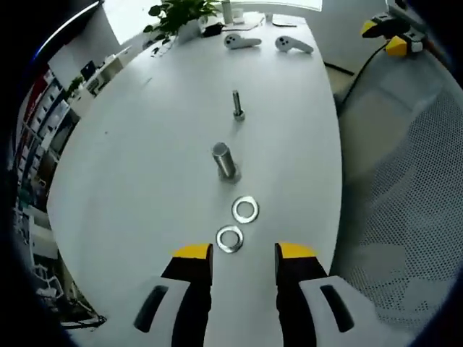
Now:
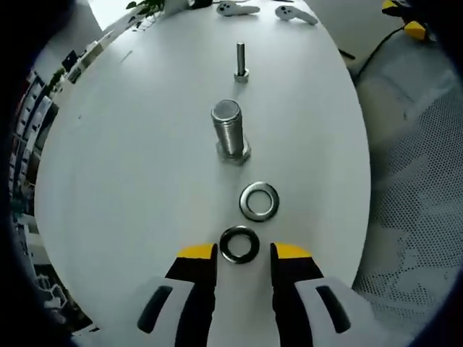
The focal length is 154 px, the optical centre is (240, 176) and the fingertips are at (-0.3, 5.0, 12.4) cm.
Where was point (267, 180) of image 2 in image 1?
[253, 194]
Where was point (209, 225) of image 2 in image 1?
[205, 227]
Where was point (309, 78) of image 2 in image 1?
[295, 112]
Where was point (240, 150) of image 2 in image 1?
[233, 174]
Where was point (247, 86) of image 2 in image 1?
[243, 123]
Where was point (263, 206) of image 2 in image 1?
[248, 213]
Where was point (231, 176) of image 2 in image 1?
[226, 191]
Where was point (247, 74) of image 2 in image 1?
[243, 114]
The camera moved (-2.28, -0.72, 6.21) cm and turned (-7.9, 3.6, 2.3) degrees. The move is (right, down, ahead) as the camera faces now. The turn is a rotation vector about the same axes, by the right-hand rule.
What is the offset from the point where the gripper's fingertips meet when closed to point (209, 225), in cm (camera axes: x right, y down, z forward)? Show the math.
Same point in image 1: (205, 227)
Lens distortion: too large to triangulate
Depth ≈ 13.9 cm
Right of the camera ≈ -3.0 cm
Down from the camera ≈ 4.8 cm
Offset = (right, down, depth) − fingertips = (-3.0, 4.8, 13.9) − (-0.3, 5.0, 12.4) = (-2.7, -0.2, 1.5) cm
Between the fingers? maybe
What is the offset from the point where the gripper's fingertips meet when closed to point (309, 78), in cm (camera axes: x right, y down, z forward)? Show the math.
Same point in image 1: (295, 112)
Lens distortion: too large to triangulate
Depth ≈ 18.2 cm
Right of the camera ≈ 10.4 cm
Down from the camera ≈ -14.9 cm
Offset = (right, down, depth) − fingertips = (10.4, -14.9, 18.2) − (-0.3, 5.0, 12.4) = (10.7, -19.9, 5.8) cm
Between the fingers? no
